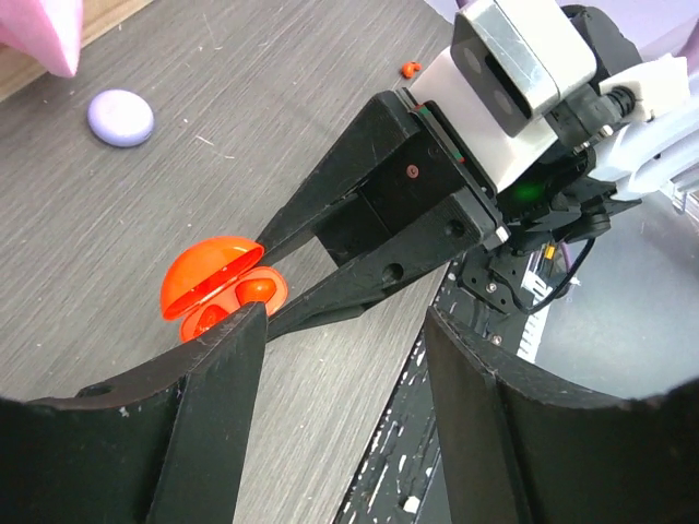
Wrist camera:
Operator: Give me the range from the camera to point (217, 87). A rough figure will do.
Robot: about 16 inches
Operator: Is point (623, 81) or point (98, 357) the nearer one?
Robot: point (623, 81)
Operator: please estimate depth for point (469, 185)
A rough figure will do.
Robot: about 7 inches
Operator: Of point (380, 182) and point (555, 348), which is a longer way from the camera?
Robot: point (555, 348)
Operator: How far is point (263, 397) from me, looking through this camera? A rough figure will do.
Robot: about 13 inches
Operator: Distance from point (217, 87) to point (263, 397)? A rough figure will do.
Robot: about 11 inches
